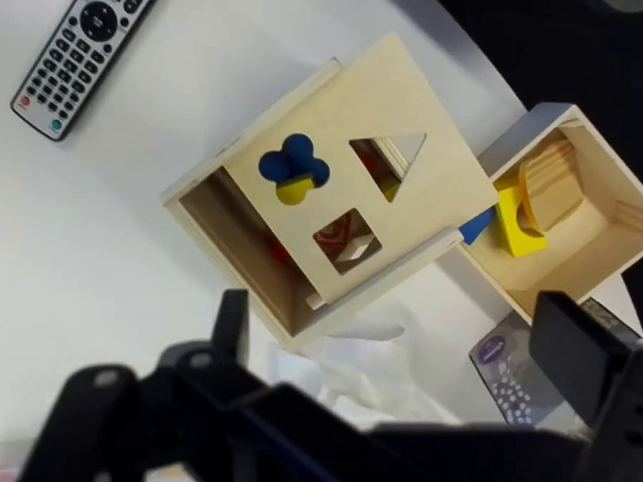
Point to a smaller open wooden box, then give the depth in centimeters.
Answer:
(610,256), 45.1 centimeters

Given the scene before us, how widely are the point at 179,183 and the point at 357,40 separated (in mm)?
208

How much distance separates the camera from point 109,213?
18.54 inches

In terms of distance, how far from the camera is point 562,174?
1.483ft

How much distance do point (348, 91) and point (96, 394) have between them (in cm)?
26.2

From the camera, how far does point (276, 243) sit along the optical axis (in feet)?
1.45

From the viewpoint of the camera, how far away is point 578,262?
0.47 m

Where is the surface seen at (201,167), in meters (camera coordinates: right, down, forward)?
(-0.074, -0.046, 0.321)

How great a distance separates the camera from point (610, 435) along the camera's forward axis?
0.287ft

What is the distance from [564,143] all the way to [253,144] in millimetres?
275

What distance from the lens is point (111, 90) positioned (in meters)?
0.44

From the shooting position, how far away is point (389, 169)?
358 mm

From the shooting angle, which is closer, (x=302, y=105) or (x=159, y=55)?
(x=302, y=105)

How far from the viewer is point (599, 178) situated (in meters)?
0.47

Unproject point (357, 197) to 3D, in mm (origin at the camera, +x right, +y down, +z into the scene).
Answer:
(23, -28, 341)

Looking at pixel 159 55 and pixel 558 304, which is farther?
pixel 159 55

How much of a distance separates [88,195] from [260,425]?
0.44 metres

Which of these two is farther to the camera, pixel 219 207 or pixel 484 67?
pixel 484 67
